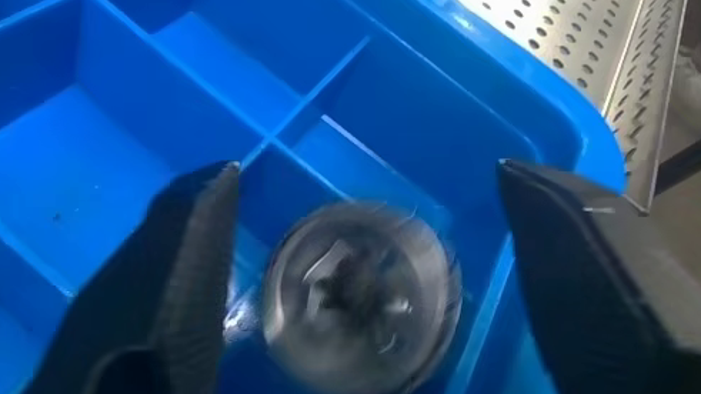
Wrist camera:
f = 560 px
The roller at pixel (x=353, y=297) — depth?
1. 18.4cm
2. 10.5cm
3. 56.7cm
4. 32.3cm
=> 2. 10.5cm
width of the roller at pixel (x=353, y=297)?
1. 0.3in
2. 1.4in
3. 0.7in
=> 2. 1.4in
